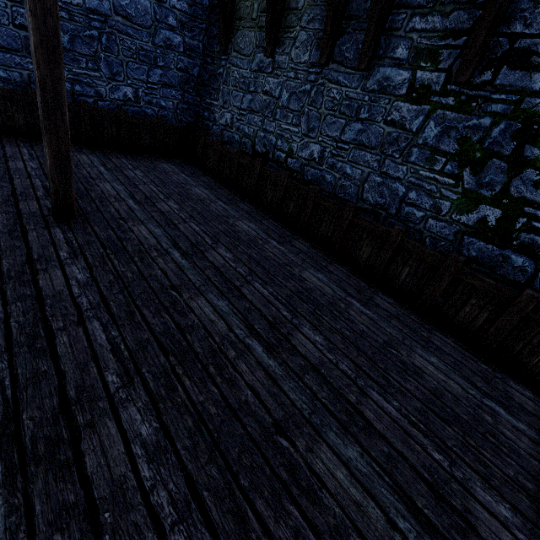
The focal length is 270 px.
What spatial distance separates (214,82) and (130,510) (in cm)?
969

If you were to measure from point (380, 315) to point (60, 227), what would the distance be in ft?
15.7

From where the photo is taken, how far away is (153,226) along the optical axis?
4535 mm

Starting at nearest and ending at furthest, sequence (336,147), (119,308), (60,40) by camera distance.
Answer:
(119,308)
(60,40)
(336,147)

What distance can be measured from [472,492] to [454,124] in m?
4.56

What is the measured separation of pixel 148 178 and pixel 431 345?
6745 mm

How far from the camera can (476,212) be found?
4.04 metres

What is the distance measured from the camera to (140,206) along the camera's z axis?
16.6 feet

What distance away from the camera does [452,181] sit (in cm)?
420

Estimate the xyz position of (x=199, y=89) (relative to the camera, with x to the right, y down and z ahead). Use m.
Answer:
(-2.19, -5.61, 8.41)

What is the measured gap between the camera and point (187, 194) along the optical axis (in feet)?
20.8

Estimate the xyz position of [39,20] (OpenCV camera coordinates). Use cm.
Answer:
(-243, -263, 285)

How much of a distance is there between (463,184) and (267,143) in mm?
4566

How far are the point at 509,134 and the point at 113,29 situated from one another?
8.67m

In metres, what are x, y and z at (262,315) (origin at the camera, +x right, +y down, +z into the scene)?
(-0.09, 0.57, 3.33)

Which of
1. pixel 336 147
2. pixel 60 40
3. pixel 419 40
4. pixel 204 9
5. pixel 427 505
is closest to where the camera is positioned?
pixel 427 505

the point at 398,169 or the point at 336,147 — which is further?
the point at 336,147

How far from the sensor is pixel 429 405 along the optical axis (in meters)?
2.83

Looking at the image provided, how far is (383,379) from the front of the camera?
9.74 ft

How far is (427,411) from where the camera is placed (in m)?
2.75

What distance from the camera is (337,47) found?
520 centimetres

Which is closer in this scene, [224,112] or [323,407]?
[323,407]

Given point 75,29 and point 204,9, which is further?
point 204,9
